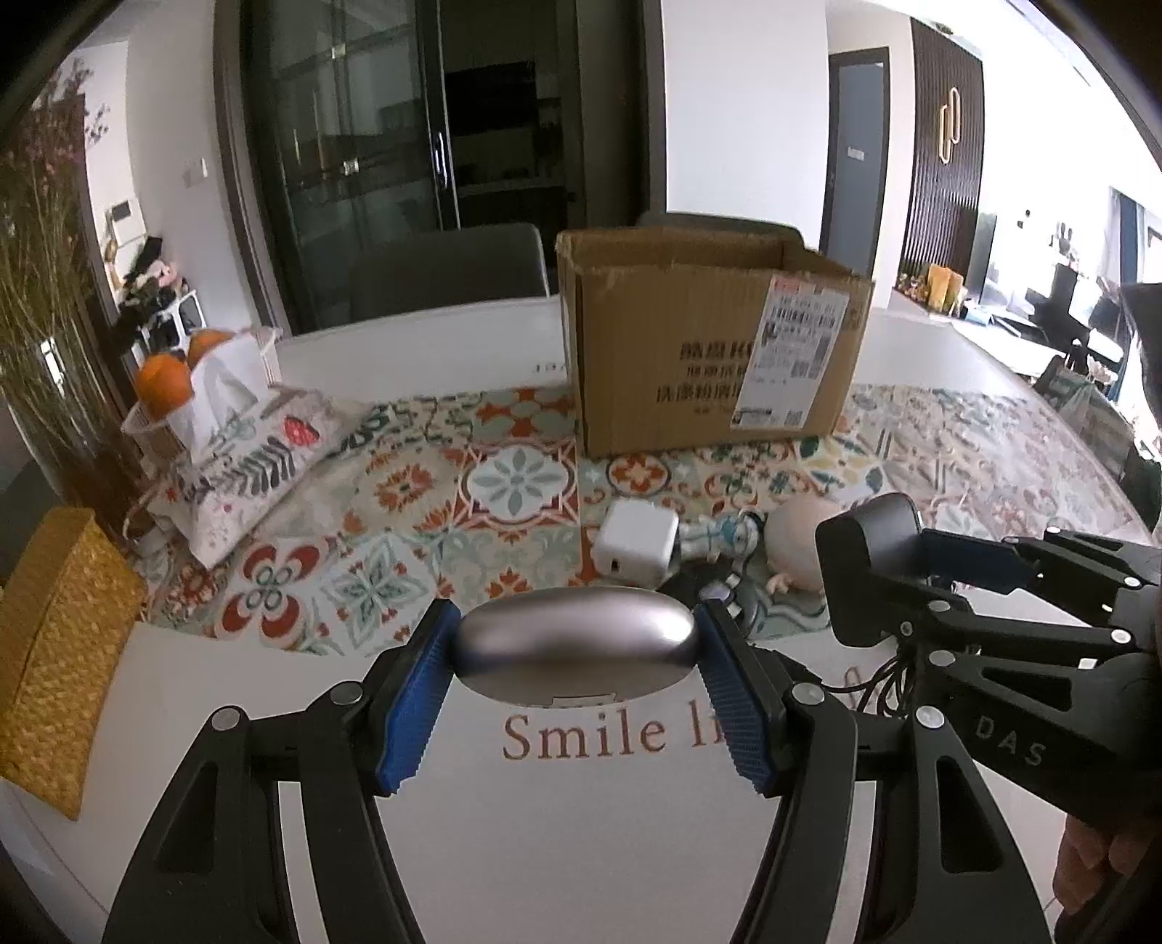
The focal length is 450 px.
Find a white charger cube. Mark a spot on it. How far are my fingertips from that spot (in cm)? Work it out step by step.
Where the fingertips would meet: pixel (575, 610), depth ≈ 13.1 cm
White charger cube: pixel (639, 532), depth ≈ 26.0 cm
Ahead = object depth - fingertip depth = 26.0 - 13.1 = 12.9 cm
Right of the fingertips ≈ 3.8 cm
Down from the fingertips ≈ -1.2 cm
Total distance = √(ahead² + right² + down²) = √(12.9² + 3.8² + (-1.2)²) = 13.5 cm
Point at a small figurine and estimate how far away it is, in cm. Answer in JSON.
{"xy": [789, 536], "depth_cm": 25.0}
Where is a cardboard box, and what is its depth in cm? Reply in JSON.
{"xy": [659, 309], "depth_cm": 26.4}
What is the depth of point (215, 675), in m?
0.214
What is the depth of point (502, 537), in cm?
30.0
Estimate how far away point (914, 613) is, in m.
0.102
